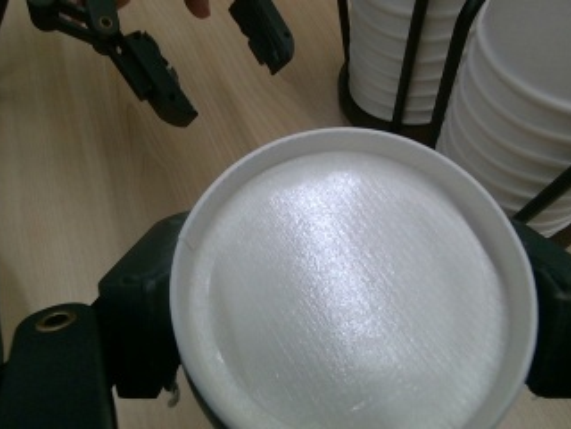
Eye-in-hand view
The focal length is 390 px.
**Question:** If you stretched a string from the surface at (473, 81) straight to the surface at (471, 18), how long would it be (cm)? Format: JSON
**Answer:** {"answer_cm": 2.8}

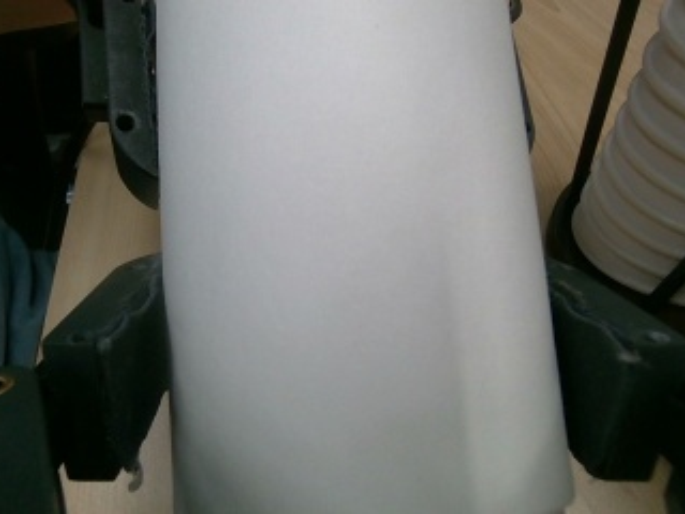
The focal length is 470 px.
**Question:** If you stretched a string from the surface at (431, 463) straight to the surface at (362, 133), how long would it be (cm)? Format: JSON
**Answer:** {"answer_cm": 4.7}

